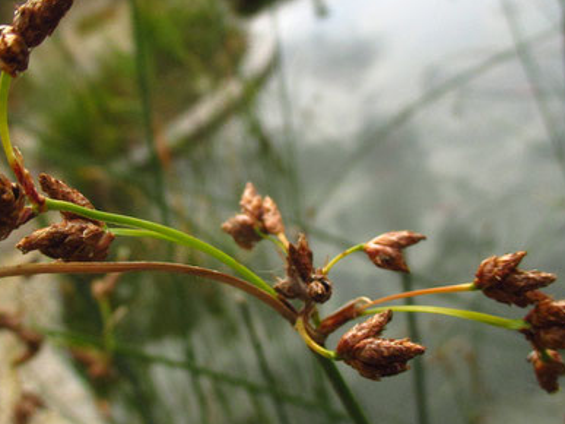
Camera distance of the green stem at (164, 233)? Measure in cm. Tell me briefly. The distance between the lens and the green stem at (164, 233) is 8.6 centimetres.
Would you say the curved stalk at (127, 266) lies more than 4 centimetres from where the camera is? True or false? True
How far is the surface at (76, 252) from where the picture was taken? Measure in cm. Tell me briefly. From the lens, the surface at (76, 252) is about 8.1 centimetres away.
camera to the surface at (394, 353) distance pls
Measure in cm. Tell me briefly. The z-distance from the camera to the surface at (394, 353) is 8.4 centimetres.
